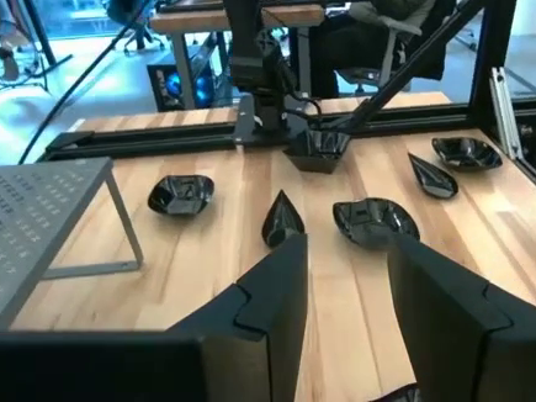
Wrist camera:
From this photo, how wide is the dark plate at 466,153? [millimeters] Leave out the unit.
86
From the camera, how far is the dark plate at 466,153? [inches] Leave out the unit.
23.1
